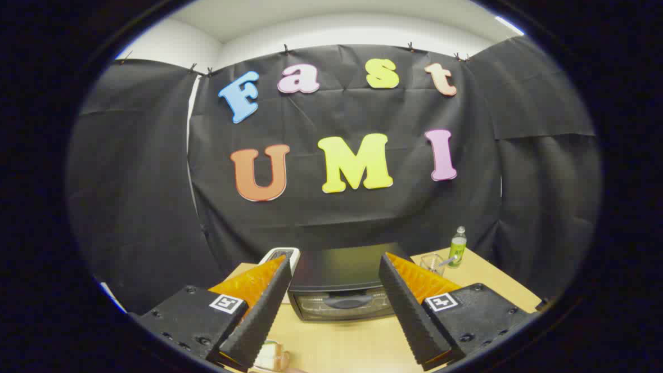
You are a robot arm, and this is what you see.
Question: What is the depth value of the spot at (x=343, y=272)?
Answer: Approximately 16.6 inches.

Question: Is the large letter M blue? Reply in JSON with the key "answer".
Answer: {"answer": "no"}

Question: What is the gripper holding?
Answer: Nothing; its jaws are open.

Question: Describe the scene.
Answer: A fisheye view shows an open two-fingered gripper with orange and black jaws above a light wooden table. On the table are a black boxy appliance, a small bottle with a green label and a few other items. Behind it hang black curtains with colourful letters spelling "Fast UMI".

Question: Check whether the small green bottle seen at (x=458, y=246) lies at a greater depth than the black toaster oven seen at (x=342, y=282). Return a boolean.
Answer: True

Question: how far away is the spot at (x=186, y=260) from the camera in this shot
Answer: Approximately 27.0 inches.

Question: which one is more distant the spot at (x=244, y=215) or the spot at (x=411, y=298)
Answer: The spot at (x=244, y=215).

